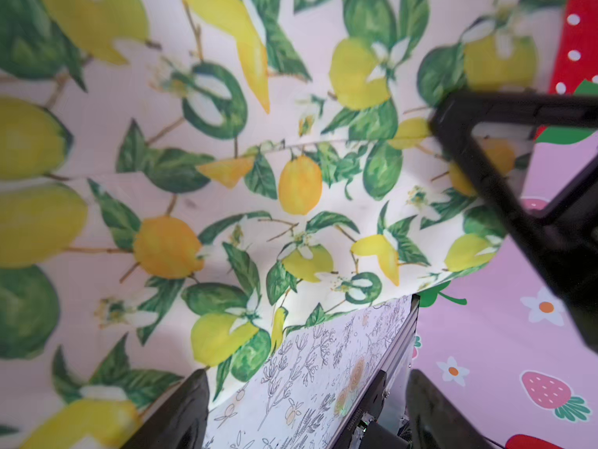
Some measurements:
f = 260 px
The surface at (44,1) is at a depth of 61 mm.
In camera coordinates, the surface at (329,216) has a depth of 118 mm.
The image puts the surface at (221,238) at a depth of 100 mm.
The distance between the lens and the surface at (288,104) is 94 mm.
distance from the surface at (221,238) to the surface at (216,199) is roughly 14 mm
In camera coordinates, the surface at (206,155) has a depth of 89 mm.
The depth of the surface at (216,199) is 95 mm.
